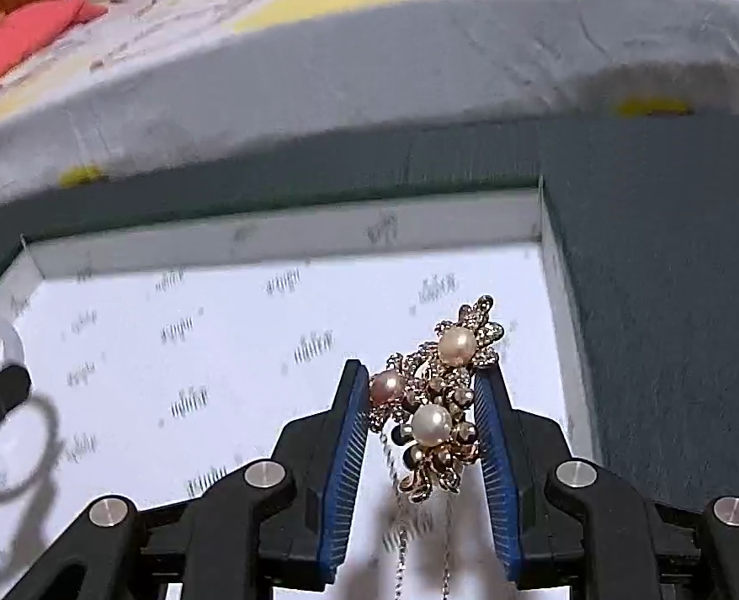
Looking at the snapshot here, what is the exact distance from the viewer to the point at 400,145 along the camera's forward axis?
1.230 ft

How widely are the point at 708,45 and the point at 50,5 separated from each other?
5.568 feet

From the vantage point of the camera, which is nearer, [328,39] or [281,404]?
[281,404]

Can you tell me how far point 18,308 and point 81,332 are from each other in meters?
0.08

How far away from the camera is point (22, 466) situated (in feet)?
0.65

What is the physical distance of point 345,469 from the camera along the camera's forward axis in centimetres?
8.7

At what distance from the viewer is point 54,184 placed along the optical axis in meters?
0.51

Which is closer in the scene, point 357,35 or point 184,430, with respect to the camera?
point 184,430

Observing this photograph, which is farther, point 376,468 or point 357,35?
point 357,35

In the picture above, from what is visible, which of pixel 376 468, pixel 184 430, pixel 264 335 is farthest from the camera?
pixel 264 335

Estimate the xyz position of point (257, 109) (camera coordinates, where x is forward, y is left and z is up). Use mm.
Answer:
(426, 101, 164)

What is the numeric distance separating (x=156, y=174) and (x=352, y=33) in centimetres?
22.0

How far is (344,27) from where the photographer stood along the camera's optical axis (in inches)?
14.93

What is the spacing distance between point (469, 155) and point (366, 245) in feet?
0.44

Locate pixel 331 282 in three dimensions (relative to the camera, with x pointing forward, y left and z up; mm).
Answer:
(244, 18, 8)

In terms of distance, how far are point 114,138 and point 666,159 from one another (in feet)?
1.63

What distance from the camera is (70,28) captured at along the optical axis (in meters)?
1.24

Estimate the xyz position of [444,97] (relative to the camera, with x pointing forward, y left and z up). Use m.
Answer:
(0.389, -0.059, 0.161)

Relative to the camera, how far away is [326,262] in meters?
0.26

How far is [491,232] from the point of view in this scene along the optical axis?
23.2 cm

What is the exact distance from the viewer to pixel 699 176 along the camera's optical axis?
263 mm

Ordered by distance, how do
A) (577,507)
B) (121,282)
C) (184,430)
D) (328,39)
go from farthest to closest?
(328,39) → (121,282) → (184,430) → (577,507)

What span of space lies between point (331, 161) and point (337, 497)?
329 mm
